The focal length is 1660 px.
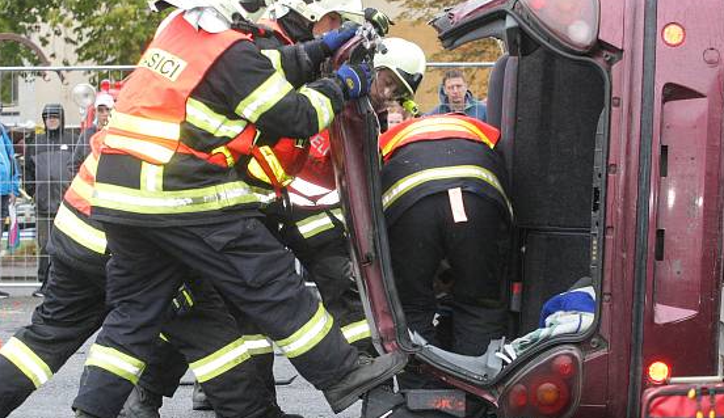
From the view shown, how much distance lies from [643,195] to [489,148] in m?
1.17

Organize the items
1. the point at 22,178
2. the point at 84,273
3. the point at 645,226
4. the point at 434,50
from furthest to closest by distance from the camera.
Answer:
the point at 434,50
the point at 22,178
the point at 84,273
the point at 645,226

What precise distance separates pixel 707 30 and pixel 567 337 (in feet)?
3.93

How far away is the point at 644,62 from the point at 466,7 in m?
0.96

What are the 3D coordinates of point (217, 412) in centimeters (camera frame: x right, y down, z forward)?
(-60, 84, 689)

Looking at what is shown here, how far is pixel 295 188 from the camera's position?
7.29 meters

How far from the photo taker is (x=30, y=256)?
14.6m

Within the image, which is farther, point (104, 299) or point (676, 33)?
point (104, 299)

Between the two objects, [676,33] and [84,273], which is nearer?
[676,33]

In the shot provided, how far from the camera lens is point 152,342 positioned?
6.57 metres

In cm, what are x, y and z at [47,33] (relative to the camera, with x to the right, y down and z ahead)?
(-569, -318, 3021)

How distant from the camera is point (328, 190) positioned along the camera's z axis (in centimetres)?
736

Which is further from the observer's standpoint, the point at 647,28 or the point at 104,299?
the point at 104,299

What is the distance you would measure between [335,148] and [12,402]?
1.72m

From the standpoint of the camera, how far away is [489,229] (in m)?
6.67

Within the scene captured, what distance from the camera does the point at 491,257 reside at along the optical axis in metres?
6.68

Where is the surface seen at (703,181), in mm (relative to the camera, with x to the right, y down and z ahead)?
(1190, -96, 5743)

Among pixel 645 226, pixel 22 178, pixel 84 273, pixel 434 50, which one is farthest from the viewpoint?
pixel 434 50

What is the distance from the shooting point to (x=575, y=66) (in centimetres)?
687

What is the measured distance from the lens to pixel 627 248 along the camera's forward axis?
18.9ft

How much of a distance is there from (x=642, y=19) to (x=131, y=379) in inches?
95.4

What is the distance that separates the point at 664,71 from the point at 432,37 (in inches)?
1124

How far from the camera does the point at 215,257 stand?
6.26m
